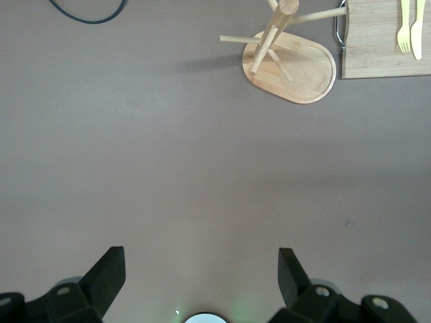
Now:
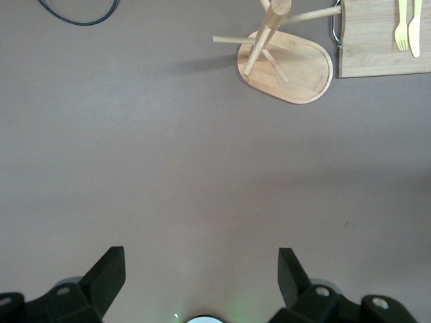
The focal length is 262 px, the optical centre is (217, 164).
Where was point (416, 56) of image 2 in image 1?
[418, 58]
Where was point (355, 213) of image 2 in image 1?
[356, 213]
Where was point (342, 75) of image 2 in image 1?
[345, 75]
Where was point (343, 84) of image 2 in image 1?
[346, 85]
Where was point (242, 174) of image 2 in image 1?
[245, 172]
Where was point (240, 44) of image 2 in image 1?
[245, 44]
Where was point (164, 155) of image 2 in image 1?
[169, 152]
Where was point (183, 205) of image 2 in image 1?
[186, 202]
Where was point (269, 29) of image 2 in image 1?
[276, 29]
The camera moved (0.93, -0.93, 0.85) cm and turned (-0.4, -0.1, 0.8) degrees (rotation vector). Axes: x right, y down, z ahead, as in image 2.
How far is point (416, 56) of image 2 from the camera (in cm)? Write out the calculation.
Same point in image 1: (418, 58)
Lens distortion: small
Corrected for the turn = (418, 58) rotated by (0.4, 0.1, -0.8) degrees = (418, 53)
Disparity in y = 53 - 56 = -3 px, too small to triangulate
Depth by eye ≈ 56.6 cm
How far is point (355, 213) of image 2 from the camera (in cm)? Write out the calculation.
Same point in image 1: (356, 213)
Lens distortion: small
Corrected for the turn = (356, 213) rotated by (0.4, 0.1, -0.8) degrees = (357, 209)
Disparity in y = 209 - 213 = -4 px, too small to triangulate
Depth by eye ≈ 65.6 cm
